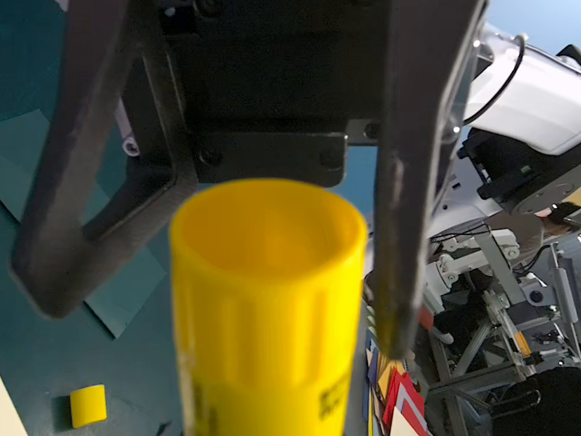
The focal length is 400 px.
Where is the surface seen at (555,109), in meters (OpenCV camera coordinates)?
(0.212, -0.083, 0.339)

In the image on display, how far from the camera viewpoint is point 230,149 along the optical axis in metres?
0.128

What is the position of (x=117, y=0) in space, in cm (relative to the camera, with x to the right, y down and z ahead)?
(-4.2, -4.9, 9.1)

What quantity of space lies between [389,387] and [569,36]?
0.624 metres

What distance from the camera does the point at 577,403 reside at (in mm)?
1960

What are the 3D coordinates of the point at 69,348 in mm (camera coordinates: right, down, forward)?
(-186, 101, 331)

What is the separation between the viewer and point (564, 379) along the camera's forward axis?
81.02 inches

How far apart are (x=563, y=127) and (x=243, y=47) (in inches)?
13.69

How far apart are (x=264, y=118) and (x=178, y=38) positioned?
3.4 centimetres

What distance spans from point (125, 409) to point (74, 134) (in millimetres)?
342

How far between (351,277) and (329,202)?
0.51 inches

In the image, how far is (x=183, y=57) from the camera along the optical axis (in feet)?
0.371

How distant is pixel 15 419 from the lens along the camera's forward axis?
278 millimetres

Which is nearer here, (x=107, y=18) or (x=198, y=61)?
(x=107, y=18)

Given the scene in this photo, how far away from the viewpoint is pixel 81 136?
0.260 feet

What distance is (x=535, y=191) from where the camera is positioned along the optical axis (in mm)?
403

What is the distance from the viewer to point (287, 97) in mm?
119

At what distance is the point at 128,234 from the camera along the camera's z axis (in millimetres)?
101

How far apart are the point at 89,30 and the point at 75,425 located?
0.316m
